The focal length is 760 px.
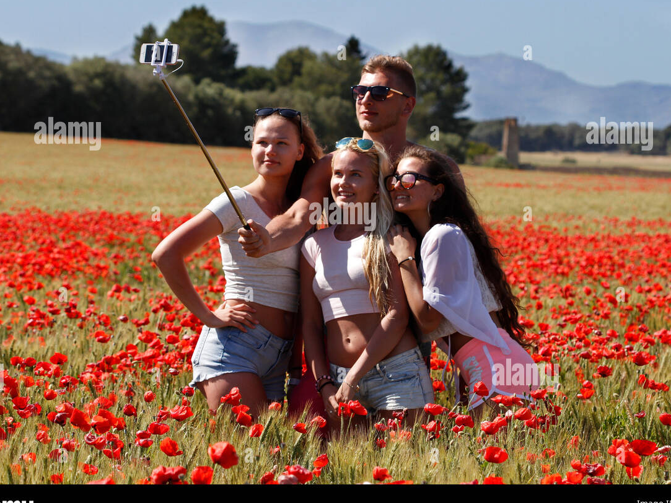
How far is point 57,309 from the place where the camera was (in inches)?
209

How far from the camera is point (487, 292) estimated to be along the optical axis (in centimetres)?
438

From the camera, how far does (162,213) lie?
1773 centimetres

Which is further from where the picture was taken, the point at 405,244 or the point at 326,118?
the point at 326,118

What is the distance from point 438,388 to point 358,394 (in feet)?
1.41

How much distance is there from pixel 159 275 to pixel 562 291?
14.1ft

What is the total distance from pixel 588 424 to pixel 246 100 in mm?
70409

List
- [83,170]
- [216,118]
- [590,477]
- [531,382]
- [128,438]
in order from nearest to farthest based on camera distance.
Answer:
[590,477] → [128,438] → [531,382] → [83,170] → [216,118]

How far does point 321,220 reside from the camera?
4.72 metres

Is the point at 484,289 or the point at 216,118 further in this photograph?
the point at 216,118

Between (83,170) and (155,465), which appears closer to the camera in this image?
(155,465)

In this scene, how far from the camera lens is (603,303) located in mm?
6063

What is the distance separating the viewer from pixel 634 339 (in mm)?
4474

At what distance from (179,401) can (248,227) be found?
95 centimetres

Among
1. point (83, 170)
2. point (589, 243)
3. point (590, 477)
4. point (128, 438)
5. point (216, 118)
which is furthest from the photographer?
point (216, 118)

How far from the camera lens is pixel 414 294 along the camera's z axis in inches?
157

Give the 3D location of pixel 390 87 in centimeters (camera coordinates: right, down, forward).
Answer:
(34, -101, 466)

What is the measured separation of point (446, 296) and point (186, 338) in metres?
1.79

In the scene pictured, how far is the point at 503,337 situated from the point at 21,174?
30.5 metres

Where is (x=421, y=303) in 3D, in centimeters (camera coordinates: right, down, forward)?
(44, 27, 397)

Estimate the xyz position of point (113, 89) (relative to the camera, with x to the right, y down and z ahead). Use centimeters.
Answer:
(-1905, -1388, 6554)

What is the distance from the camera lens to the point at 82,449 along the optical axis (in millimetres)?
2904

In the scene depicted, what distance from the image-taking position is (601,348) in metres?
4.57
